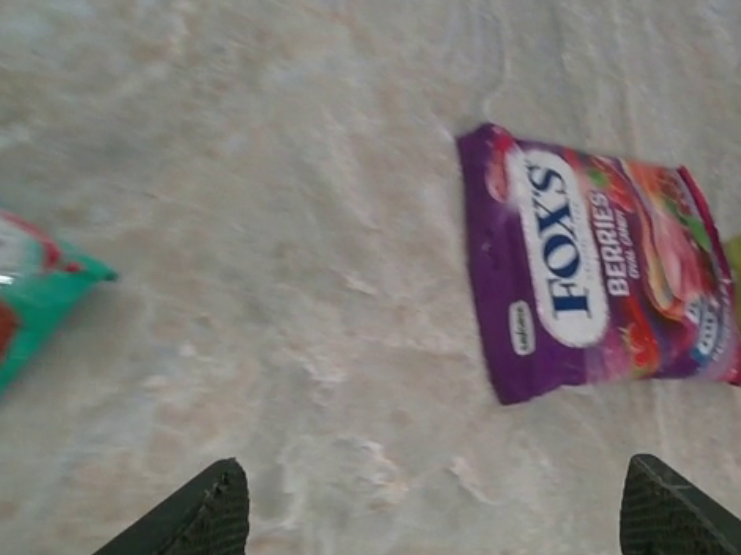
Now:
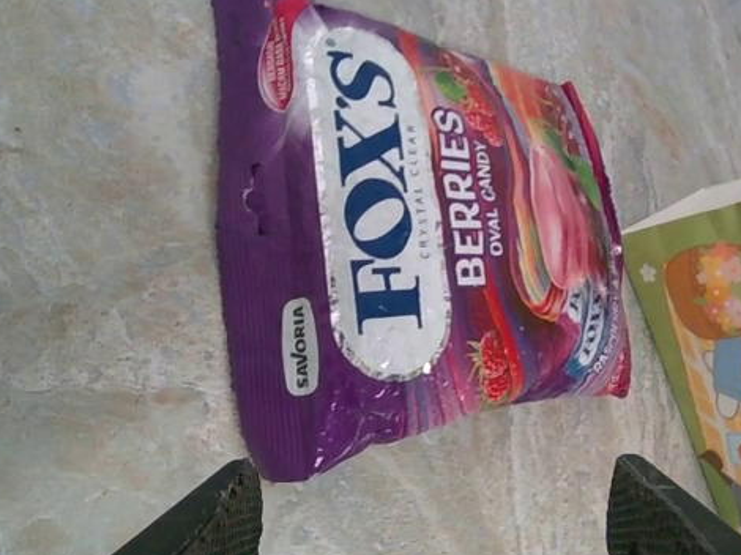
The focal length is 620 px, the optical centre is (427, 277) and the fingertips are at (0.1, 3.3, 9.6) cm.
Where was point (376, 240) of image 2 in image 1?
[560, 268]
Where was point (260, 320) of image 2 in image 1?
[497, 316]
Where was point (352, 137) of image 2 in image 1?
[543, 212]
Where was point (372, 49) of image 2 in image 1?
[550, 162]
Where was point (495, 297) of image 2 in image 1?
[635, 303]
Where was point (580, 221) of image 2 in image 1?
[692, 258]
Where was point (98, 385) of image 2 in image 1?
[419, 347]
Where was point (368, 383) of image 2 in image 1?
[561, 348]
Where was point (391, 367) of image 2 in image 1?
[574, 339]
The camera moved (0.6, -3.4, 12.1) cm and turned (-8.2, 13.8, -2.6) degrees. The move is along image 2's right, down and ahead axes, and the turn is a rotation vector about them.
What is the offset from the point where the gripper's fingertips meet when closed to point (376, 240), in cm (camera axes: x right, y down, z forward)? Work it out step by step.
Same point in image 1: (560, 268)
Lens distortion: small
Corrected for the turn = (560, 268) rotated by (8.2, -13.8, 2.6) degrees = (411, 182)
Parallax in y = 182 − 240 = -58 px
Pixels from centre = 182 − 277 = -95 px
Depth = (focal length × move down − pixels from centre × move ahead) / parallax = (620 × (-3.4) − (-95) × 12.1) / (-58) = (-2108 − (-1149.5)) / (-58) = -958.5 / (-58) = 16.5 cm
Right of the camera = (x − centre x) × depth / focal length = (376 − 427) × 16.5 / 620 = -1.4 cm
Down from the camera = (y − centre y) × depth / focal length = (240 − 277) × 16.5 / 620 = -1.0 cm
From the fingertips = (right, down, depth) − fingertips = (-1.4, -1.0, 16.5) − (0.1, 3.3, 9.6) = (-1.5, -4.3, 6.9) cm
If I closed now, would that point be between the fingertips? no
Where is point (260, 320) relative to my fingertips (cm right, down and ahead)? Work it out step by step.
Same point in image 1: (497, 316)
Lens distortion: small
Corrected for the turn = (497, 316) rotated by (8.2, -13.8, 2.6) degrees = (347, 226)
Parallax in y = 226 − 320 = -94 px
Pixels from centre = 226 − 277 = -51 px
Depth = (focal length × move down − pixels from centre × move ahead) / parallax = (620 × (-3.4) − (-51) × 12.1) / (-94) = (-2108 − (-617.1)) / (-94) = -1490.9 / (-94) = 15.9 cm
Right of the camera = (x − centre x) × depth / focal length = (260 − 427) × 15.9 / 620 = -4.3 cm
Down from the camera = (y − centre y) × depth / focal length = (320 − 277) × 15.9 / 620 = 1.1 cm
From the fingertips = (right, down, depth) − fingertips = (-4.3, 1.1, 15.9) − (0.1, 3.3, 9.6) = (-4.4, -2.2, 6.3) cm
If I closed now, would that point be between the fingertips? no
